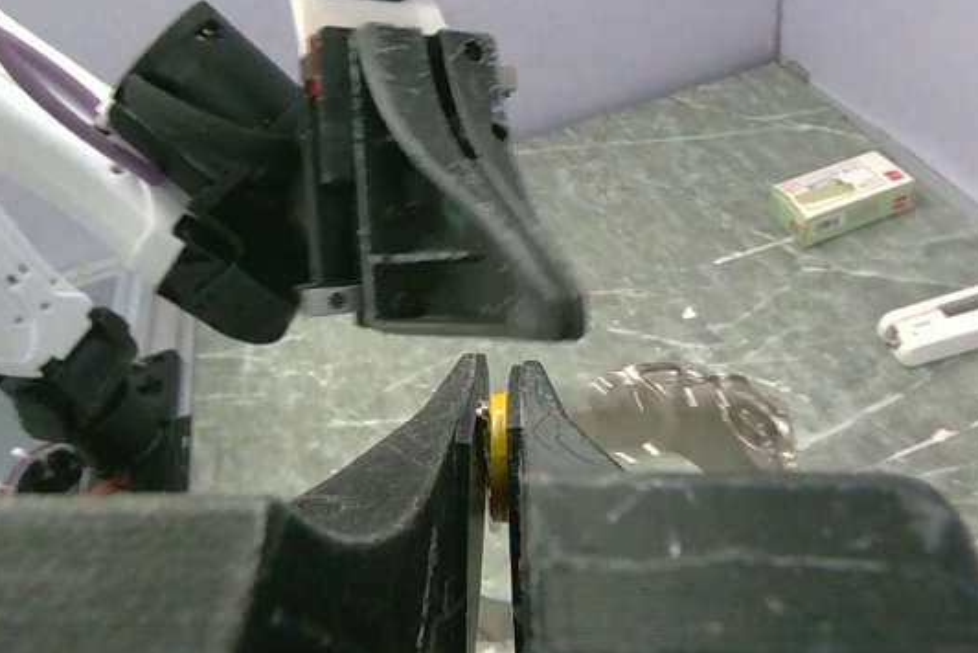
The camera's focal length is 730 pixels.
In an upside-down mirrored copy of this picture, flipped only top to bottom, which half holds the white clip: left or right?
Right.
If the image were mistakenly rotated 180 degrees, which side of centre would the white clip land on, right or left?
Left.
